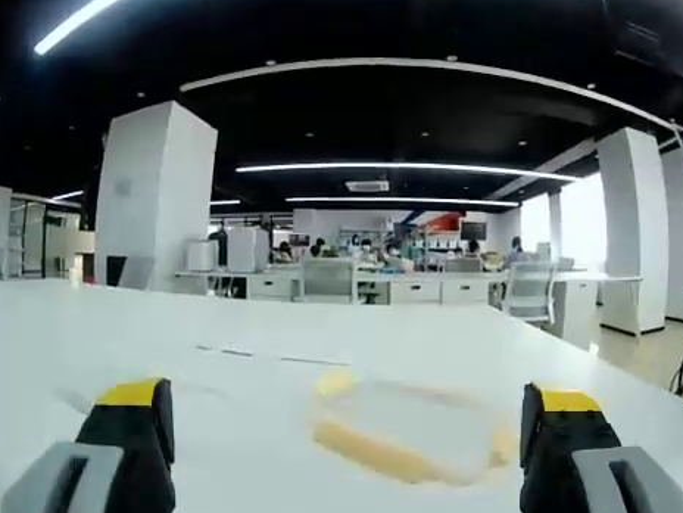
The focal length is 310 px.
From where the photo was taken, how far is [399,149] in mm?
4587

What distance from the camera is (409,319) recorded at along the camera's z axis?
837 millimetres

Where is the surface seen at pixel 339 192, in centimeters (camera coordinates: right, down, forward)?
(-3.7, -108.6, 521.4)

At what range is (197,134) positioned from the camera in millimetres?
3339

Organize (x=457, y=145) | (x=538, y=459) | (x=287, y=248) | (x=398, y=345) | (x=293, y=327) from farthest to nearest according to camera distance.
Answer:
(x=287, y=248) > (x=457, y=145) > (x=293, y=327) > (x=398, y=345) > (x=538, y=459)

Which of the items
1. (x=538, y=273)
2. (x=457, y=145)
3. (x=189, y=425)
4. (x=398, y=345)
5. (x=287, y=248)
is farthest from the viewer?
(x=287, y=248)

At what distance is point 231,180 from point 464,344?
17.733ft

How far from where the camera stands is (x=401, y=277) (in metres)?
2.65

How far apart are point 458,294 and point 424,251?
267.8 centimetres

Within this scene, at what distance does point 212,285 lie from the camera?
3.66 metres

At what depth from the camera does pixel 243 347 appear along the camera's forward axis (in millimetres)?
555

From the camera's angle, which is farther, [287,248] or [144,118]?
[287,248]

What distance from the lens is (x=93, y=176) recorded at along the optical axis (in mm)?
3024

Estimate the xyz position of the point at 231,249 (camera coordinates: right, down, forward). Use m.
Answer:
(-0.998, -0.058, 2.720)

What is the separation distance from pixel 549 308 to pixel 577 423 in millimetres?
2755

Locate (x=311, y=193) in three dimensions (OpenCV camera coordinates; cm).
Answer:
(-51.6, -107.0, 524.8)

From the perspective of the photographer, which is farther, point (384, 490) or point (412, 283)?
point (412, 283)

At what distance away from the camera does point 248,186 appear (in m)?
5.27

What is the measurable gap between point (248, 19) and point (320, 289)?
235.4 centimetres

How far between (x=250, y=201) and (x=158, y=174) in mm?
2535

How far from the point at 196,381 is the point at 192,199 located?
3430 mm

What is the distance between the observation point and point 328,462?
227 mm
